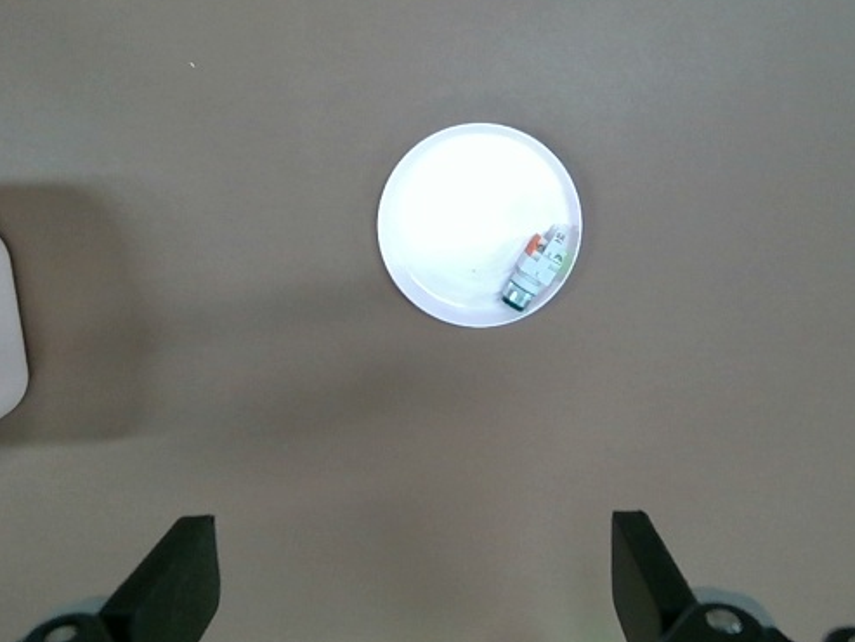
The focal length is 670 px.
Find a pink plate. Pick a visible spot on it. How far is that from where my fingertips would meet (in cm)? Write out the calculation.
Where the fingertips would meet: at (414, 526), depth ≈ 16.4 cm
Pink plate: at (456, 210), depth ≈ 61.9 cm
Ahead = object depth - fingertip depth = 61.9 - 16.4 = 45.5 cm
Right of the fingertips ≈ 1.0 cm
Down from the fingertips ≈ -12.5 cm
Total distance = √(ahead² + right² + down²) = √(45.5² + 1.0² + (-12.5)²) = 47.2 cm
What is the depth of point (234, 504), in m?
0.675
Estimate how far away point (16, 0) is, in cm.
59.9
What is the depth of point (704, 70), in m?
0.598
